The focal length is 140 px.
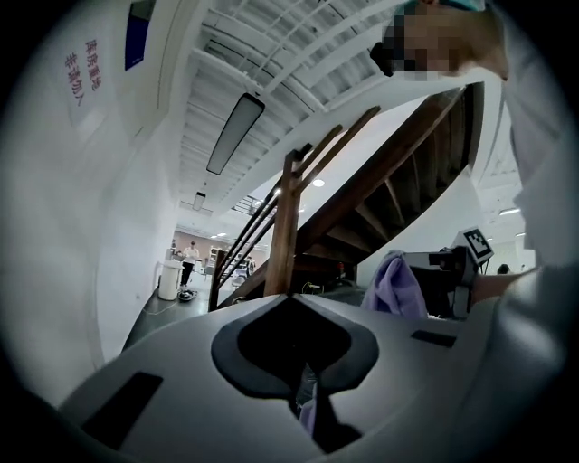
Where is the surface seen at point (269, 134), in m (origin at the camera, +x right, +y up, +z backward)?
(-0.202, 1.093, -1.381)

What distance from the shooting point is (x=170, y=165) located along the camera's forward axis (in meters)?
1.42

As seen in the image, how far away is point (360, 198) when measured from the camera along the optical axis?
0.80 m

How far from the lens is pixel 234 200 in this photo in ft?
9.02

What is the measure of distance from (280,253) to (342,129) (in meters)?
1.17

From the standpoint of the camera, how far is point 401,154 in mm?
620

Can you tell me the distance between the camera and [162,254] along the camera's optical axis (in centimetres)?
260.8

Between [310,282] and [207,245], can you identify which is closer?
[310,282]

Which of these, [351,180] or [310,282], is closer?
[351,180]

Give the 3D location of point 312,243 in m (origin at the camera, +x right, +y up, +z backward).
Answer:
(0.196, -0.111, -1.024)

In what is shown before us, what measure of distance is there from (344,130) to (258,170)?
1271 millimetres

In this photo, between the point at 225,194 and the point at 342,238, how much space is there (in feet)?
8.97

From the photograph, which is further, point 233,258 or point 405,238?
point 233,258

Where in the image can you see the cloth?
(394, 286)

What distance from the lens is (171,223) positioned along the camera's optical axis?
9.769 ft

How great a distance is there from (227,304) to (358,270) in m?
2.06

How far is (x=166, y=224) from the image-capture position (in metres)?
2.35

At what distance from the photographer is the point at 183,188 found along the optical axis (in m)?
2.71
